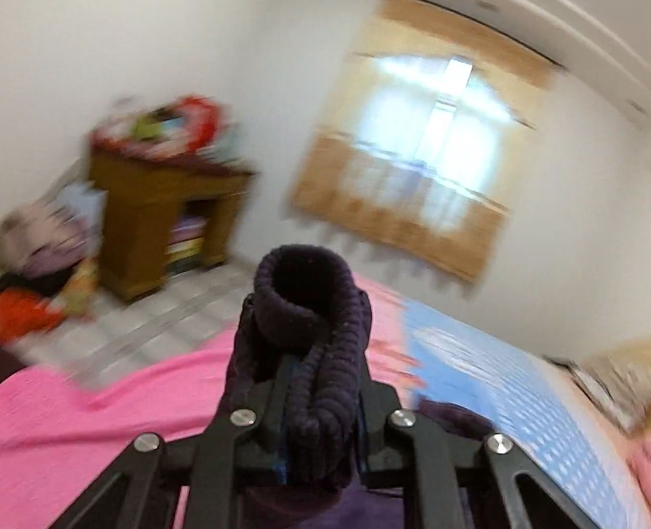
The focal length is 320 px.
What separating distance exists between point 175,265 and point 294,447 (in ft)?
6.251

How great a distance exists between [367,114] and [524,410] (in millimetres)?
1872

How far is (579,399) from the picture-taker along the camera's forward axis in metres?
0.894

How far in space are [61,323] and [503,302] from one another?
2525mm

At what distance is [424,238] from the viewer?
2009 mm

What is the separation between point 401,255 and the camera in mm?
2083

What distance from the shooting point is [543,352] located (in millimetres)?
1950

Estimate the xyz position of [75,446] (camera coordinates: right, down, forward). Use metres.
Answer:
(-0.275, 0.195, 0.228)

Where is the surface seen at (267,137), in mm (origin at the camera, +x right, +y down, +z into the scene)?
(-399, -885, 2100)

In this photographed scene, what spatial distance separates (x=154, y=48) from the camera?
1263mm

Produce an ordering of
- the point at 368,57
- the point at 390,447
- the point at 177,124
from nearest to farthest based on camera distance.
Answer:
the point at 390,447 < the point at 177,124 < the point at 368,57

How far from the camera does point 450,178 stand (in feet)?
6.253

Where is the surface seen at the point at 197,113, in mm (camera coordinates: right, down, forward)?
(-750, -895, 1644)

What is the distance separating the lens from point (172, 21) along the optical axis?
1252 millimetres

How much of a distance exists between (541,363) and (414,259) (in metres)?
1.085

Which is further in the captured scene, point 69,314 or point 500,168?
point 500,168

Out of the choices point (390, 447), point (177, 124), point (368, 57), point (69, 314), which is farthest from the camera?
point (368, 57)

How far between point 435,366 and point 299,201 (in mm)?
1567

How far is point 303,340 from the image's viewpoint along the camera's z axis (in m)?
0.099

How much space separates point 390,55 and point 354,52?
246 millimetres

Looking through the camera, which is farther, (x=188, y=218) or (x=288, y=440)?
(x=188, y=218)

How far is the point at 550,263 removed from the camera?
6.064 feet

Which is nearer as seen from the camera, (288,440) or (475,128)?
(288,440)
